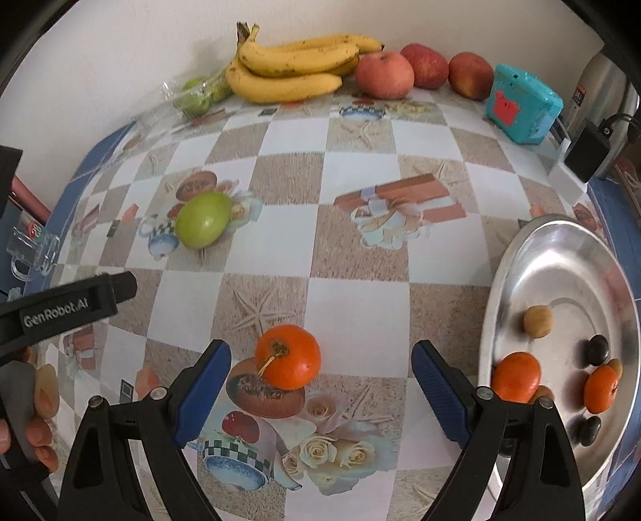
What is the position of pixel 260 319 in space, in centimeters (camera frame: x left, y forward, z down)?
(3.9, 15.8, 2.9)

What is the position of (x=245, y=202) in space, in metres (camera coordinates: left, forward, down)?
(0.063, 0.198, -0.063)

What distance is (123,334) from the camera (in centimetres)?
16.7

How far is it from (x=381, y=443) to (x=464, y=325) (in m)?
0.090

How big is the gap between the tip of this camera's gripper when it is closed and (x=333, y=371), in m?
0.025

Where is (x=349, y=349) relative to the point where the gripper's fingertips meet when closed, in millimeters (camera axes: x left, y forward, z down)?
(-17, 14, 8)

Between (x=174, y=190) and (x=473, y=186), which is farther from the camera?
(x=174, y=190)

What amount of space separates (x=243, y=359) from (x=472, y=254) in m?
0.175

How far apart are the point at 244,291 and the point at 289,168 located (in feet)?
0.382

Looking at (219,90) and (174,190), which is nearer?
(174,190)

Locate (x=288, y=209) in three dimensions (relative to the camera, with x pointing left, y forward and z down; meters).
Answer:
(0.024, 0.187, -0.052)

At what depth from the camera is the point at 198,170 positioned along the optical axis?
8.90 inches

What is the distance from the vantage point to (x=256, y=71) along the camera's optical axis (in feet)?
0.761

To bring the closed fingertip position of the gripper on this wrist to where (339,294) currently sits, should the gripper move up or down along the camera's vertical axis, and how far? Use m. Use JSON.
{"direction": "up", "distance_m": 0.024}

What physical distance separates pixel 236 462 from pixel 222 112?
0.400 meters

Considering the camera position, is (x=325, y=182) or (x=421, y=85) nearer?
(x=325, y=182)

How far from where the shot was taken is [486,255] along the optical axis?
0.497ft

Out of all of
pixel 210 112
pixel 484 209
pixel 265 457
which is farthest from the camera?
pixel 210 112

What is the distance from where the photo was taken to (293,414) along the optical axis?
13.2 centimetres

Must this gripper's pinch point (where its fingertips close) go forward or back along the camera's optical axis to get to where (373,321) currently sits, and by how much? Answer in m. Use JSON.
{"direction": "forward", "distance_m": 0.019}

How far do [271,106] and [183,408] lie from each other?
0.325 metres

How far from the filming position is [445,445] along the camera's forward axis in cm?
11.0

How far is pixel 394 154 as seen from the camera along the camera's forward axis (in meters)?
0.195

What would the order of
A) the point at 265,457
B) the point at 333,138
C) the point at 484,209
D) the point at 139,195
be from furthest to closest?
the point at 139,195, the point at 333,138, the point at 484,209, the point at 265,457

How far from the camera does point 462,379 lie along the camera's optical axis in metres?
0.074

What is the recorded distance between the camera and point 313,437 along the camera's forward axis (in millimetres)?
125

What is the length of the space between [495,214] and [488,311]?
10.4cm
